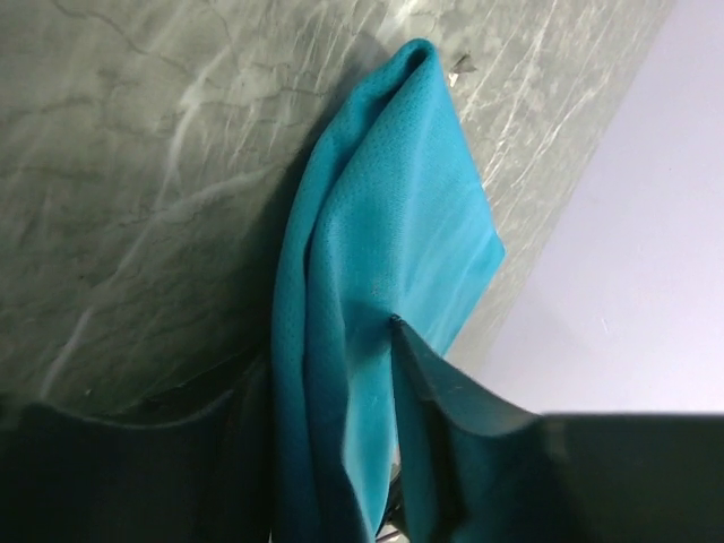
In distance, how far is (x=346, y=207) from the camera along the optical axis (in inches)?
4.56

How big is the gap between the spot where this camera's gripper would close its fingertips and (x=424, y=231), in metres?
0.046

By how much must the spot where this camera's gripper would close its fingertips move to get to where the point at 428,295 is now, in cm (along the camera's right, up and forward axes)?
(3.5, 0.8, 4.3)

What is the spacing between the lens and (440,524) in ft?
0.211

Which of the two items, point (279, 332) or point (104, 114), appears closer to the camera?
point (104, 114)

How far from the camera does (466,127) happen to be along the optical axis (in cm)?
19.5

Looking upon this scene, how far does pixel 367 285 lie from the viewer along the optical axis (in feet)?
0.435

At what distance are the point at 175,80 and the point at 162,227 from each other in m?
0.028

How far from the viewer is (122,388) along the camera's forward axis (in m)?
0.100

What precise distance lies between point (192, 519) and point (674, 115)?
78.4 cm

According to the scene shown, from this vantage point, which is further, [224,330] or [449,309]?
[449,309]

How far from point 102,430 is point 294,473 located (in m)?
0.080

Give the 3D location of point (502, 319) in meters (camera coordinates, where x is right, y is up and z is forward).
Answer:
(0.226, -0.072, 0.703)

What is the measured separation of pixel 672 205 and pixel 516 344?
1.045 ft

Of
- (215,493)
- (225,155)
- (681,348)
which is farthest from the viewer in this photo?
(681,348)

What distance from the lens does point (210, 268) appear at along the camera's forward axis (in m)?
0.106

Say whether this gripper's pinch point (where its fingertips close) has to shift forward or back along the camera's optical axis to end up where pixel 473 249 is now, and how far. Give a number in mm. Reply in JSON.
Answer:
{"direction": "forward", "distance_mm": 64}

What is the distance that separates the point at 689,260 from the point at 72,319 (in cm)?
77.3

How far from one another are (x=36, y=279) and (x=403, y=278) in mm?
104

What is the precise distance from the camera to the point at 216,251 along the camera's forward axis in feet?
0.343

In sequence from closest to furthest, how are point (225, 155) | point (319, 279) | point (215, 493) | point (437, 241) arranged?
point (215, 493), point (225, 155), point (319, 279), point (437, 241)

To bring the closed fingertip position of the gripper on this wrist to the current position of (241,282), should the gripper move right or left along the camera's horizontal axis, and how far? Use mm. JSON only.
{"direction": "left", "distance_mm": 26}

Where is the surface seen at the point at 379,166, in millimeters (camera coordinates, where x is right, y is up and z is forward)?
(5, 28, 117)

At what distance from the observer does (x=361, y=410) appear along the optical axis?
14.6 centimetres

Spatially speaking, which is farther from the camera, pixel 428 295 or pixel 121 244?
pixel 428 295

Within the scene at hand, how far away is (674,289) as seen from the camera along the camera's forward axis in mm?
652

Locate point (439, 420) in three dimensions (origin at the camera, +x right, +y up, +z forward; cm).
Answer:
(1.2, -2.3, 6.9)
